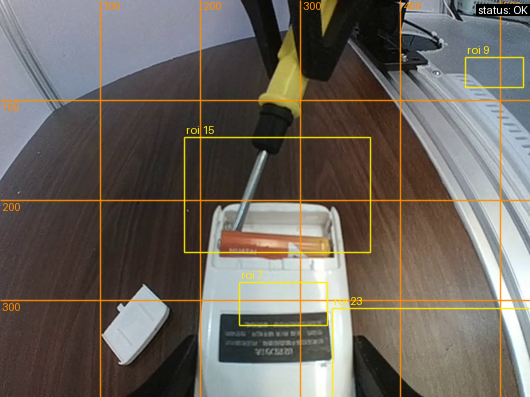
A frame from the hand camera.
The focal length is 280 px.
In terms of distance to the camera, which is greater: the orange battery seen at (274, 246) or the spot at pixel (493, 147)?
the spot at pixel (493, 147)
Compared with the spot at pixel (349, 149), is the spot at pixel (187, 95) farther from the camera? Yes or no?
yes
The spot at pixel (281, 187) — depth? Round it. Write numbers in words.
eight inches
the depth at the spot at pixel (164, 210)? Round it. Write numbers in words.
eight inches
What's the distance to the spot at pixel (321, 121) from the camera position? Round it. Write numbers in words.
ten inches
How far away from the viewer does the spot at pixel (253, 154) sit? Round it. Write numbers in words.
nine inches
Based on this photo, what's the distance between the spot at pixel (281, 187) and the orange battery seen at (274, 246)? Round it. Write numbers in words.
four inches
